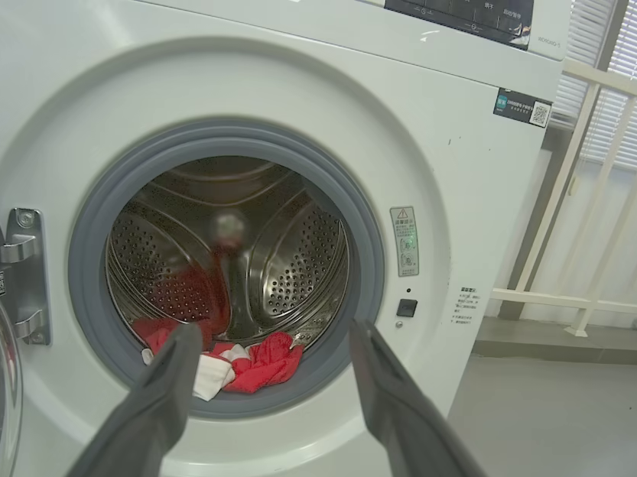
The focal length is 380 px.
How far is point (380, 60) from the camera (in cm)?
32.2
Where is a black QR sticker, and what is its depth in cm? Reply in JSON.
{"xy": [521, 109], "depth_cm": 35.6}
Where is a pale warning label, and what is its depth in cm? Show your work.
Location: (403, 241)
Endpoints: (401, 206), (411, 276)
Size in pixels = √((411 - 401)² + (276 - 206)²) = 71 px
Actual size ≈ 7.8 cm
Distance = focal length · actual size / size in pixels = 380 · 7.8 / 71 = 41.7 cm
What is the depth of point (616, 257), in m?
1.234
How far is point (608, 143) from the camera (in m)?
1.091
